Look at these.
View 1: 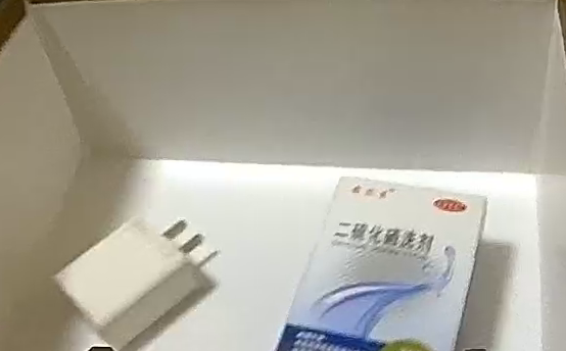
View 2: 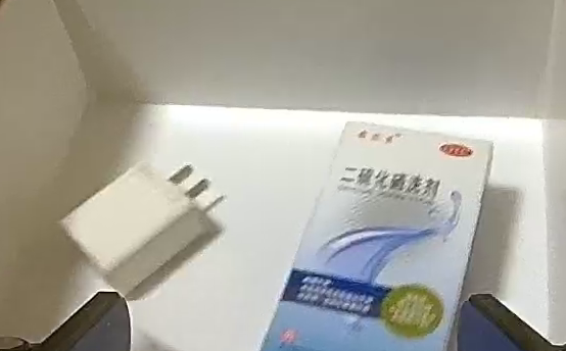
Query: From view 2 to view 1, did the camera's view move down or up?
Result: up
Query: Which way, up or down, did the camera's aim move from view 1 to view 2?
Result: down
